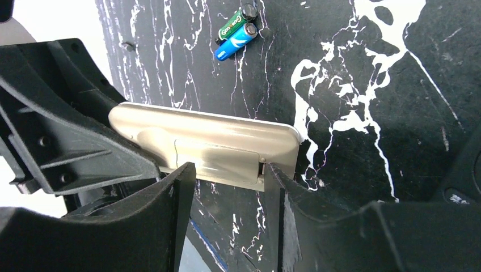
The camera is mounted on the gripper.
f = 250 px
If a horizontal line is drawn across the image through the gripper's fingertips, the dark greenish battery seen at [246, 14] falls above it.
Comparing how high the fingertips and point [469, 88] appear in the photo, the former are lower.
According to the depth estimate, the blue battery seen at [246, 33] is 6 inches from the camera.
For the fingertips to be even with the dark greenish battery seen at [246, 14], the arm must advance 3 inches.
